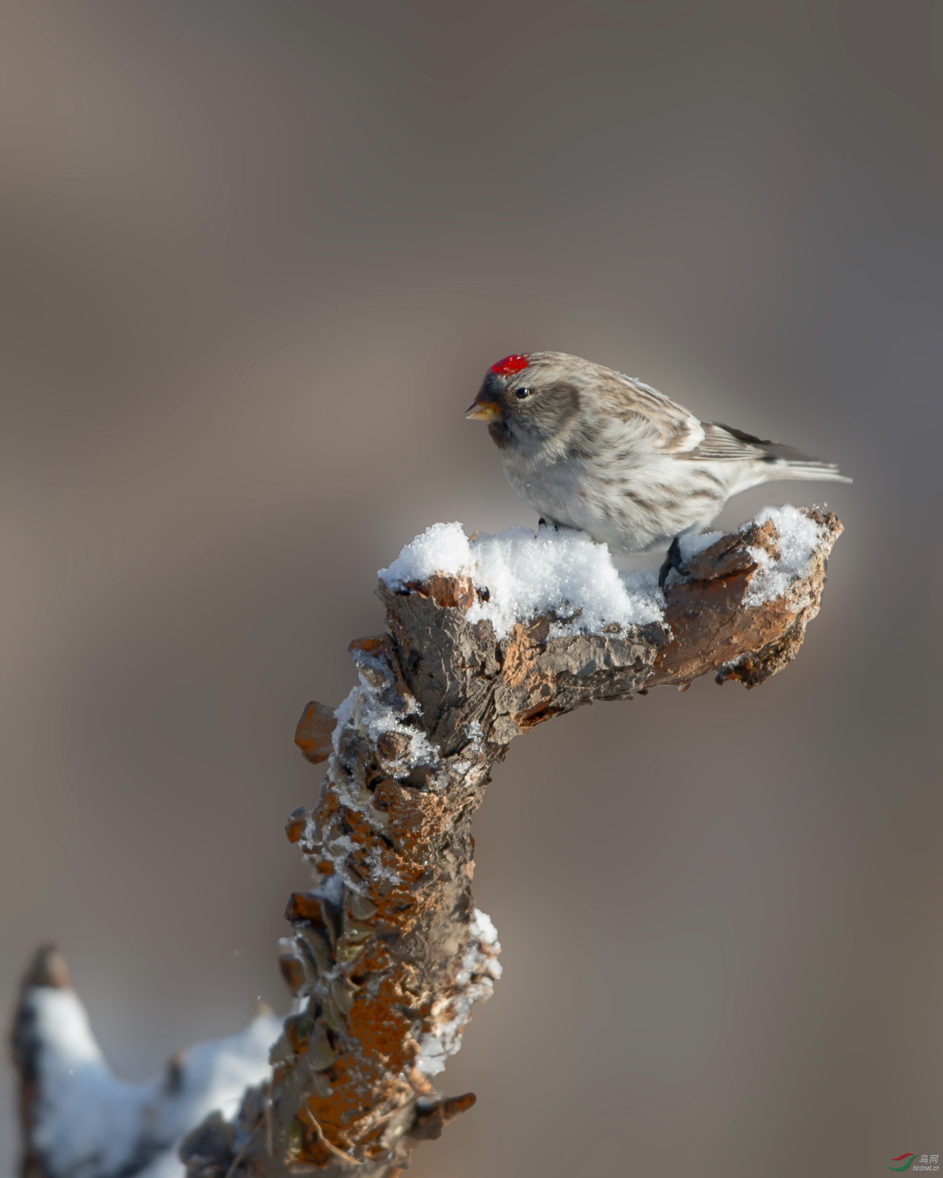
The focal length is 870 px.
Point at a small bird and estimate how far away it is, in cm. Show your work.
Position in the image: (619, 451)
Edge pixels: (470, 409), (849, 479)
Size in the image = sqrt((849 - 470)^2 + (479 - 409)^2) = 385 px
True size ≈ 12.0 cm
Distance from the camera = focal length * true size / size in the image = 870 * 12.0 / 385 = 27.1 cm
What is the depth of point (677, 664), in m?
0.230
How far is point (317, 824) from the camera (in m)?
0.233
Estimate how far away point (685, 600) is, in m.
0.229
